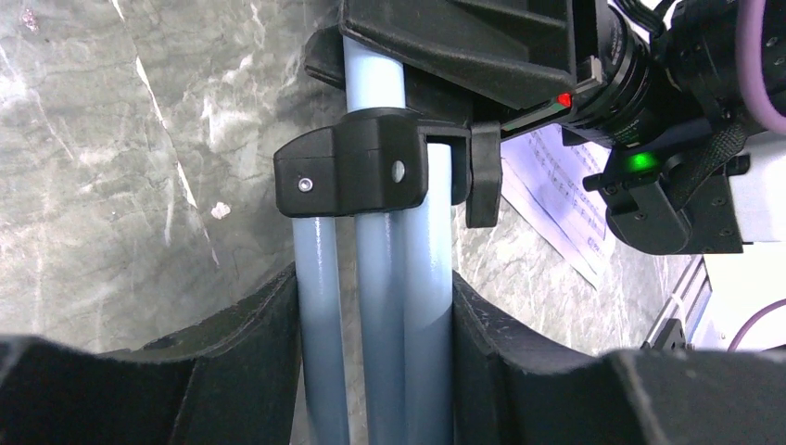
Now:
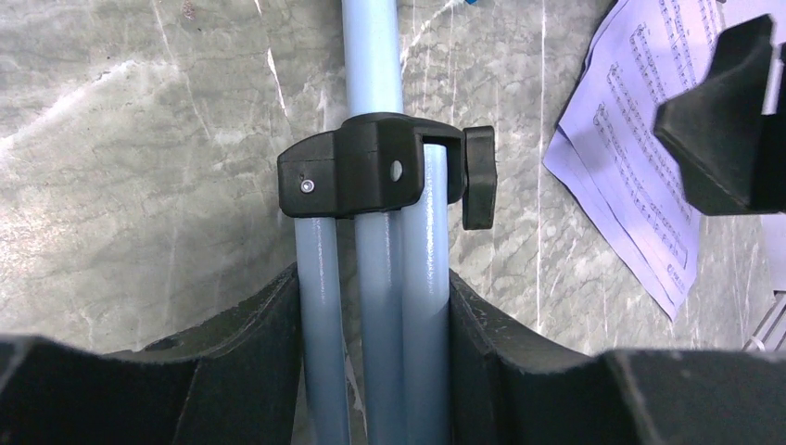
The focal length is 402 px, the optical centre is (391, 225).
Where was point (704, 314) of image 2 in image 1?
[627, 279]
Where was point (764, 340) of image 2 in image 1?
[682, 296]
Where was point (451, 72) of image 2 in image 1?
hidden
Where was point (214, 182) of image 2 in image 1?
[84, 206]
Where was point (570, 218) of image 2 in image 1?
hidden
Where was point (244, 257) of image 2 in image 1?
[128, 281]
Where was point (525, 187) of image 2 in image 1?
hidden
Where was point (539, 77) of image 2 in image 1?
hidden
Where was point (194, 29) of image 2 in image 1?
[40, 40]
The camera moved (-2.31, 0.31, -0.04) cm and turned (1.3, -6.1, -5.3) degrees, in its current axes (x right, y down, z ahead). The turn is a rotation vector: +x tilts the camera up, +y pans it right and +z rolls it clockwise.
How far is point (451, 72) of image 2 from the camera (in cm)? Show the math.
In image 1: hidden, so can't triangulate
Estimated depth: about 21.0 cm
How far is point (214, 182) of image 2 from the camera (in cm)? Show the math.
In image 1: (84, 206)
Lens distortion: small
With the camera's turn undone = (84, 206) rotated by (-1.3, 6.1, 5.3) degrees = (150, 192)
Disparity in x = 150 - 214 = -64 px
Pixels from centre = 150 - 391 = -241 px
Depth = (focal length * move right - pixels from centre * move ahead) / disparity = (402 * (-2.31) - (-241) * (-0.04)) / (-64) = (-928.62 - 9.64) / (-64) = -938.26 / (-64) = 14.7 cm
